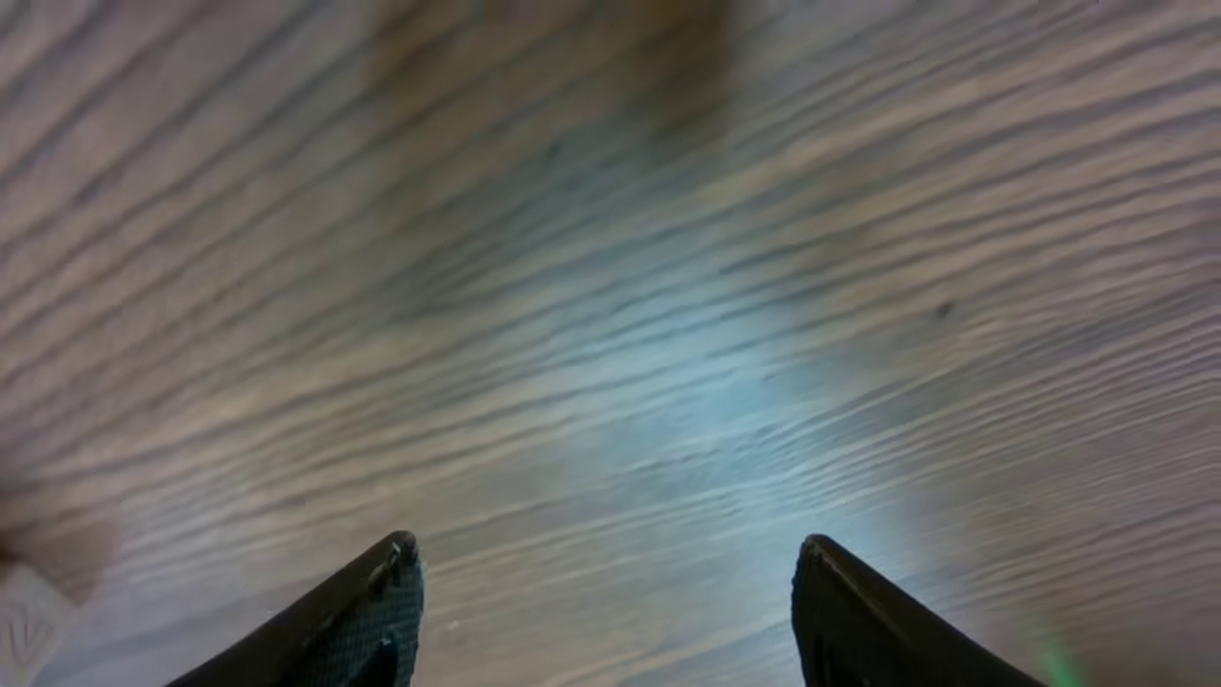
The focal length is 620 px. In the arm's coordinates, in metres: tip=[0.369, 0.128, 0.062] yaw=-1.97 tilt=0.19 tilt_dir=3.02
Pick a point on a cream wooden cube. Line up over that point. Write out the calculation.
Cream wooden cube: at (35, 609)
Where the gripper would land: (591, 326)
Offset right in the image ≈ -0.191 m
Offset up in the image ≈ -0.111 m
Image right, in the arm's axes = (cos(yaw), sin(yaw)) = (cos(-1.97), sin(-1.97)) = (-0.389, -0.921)
Image up, in the arm's axes = (-sin(yaw), cos(yaw)) = (0.921, -0.389)
Move = offset right · image right + offset up · image up = -0.191 · (-0.389, -0.921) + (-0.111) · (0.921, -0.389) = (-0.028, 0.219) m
Target = tip + move = (0.369, 0.128) + (-0.028, 0.219) = (0.341, 0.347) m
Length of the move = √((-0.028)² + 0.219²) = 0.221 m
Lined up to begin with (within 0.02 m)? 0.221 ≥ 0.02, so no
